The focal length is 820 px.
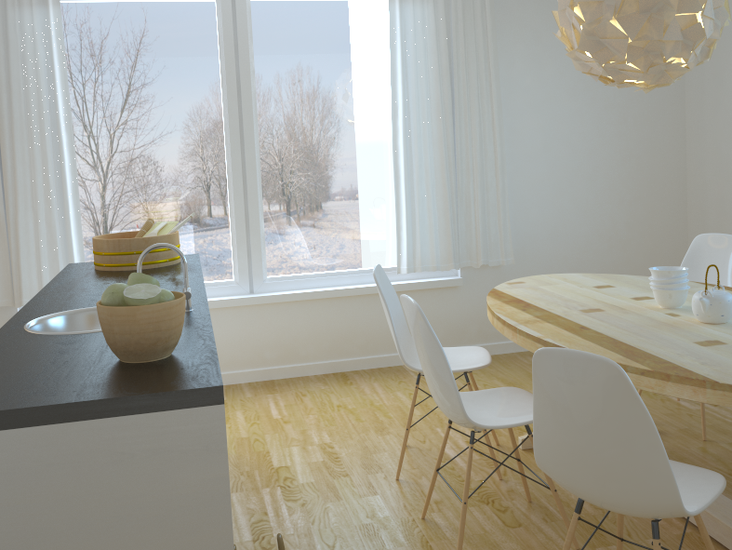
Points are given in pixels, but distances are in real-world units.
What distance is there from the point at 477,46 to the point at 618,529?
3.48 m

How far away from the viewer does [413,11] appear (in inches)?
199

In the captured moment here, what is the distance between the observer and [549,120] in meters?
5.43

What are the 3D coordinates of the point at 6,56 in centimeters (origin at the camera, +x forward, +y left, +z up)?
(460, 203, 123)

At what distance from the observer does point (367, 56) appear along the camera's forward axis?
17.1 ft

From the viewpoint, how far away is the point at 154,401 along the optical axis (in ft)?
5.57

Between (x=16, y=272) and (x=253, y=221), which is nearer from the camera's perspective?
(x=16, y=272)

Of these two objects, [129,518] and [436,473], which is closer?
[129,518]

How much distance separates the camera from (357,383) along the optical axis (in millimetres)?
5062

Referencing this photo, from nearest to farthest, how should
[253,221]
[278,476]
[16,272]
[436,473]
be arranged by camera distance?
[436,473] < [278,476] < [16,272] < [253,221]

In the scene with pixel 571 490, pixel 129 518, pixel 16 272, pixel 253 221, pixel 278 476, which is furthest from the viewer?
pixel 253 221

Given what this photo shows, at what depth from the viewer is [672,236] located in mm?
5750

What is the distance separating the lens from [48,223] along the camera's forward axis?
4.74 metres

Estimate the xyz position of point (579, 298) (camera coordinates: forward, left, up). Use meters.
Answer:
(3.58, -0.93, -0.10)

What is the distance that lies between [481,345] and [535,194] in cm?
108

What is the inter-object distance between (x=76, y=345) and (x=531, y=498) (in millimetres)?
1971

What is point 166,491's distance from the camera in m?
1.73

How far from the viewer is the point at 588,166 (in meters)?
5.54

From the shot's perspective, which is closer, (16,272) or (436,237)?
(16,272)

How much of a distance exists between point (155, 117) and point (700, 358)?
3567mm

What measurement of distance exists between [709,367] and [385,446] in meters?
1.89

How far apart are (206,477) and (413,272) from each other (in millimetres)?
3614

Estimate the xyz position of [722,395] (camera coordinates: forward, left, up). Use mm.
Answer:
(2297, -988, -334)
